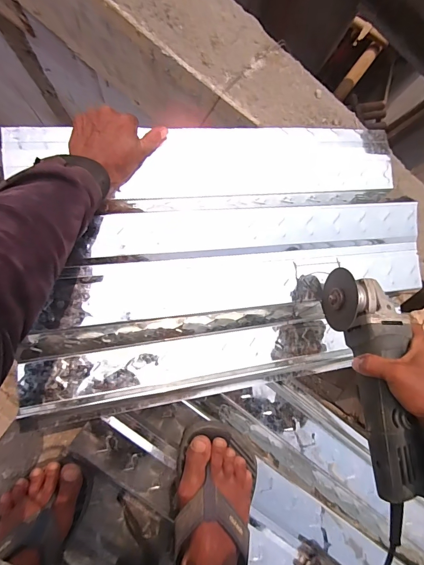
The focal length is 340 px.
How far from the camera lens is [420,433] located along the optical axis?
0.375 metres

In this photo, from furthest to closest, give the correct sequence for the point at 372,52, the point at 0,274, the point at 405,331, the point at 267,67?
the point at 372,52 > the point at 267,67 > the point at 405,331 > the point at 0,274

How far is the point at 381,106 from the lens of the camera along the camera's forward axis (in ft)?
6.809

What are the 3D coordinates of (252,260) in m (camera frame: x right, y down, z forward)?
(0.058, -0.031, 0.473)

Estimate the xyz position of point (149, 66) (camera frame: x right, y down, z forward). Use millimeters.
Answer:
(-106, -366, 567)

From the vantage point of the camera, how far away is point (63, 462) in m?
0.471

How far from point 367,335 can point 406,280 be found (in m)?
0.167

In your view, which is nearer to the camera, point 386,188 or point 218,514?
point 218,514

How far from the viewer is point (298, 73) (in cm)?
55.4

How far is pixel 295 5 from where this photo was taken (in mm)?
1937

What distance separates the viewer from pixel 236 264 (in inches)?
18.41

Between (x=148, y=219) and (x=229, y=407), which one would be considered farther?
(x=229, y=407)

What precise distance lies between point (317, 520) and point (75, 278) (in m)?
0.485

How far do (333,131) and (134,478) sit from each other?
60.6 cm

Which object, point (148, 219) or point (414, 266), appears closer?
point (148, 219)

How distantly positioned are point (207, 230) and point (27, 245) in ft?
0.789

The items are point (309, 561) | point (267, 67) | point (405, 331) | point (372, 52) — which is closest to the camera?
point (405, 331)

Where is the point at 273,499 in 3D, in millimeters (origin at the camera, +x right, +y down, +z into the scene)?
(89, 311, 485)

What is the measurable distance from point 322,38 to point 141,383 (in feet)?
7.823

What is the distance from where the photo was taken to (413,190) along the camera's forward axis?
0.578 metres

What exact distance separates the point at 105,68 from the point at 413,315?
0.769m

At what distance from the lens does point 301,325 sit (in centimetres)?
53.3

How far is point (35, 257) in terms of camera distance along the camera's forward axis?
275 mm
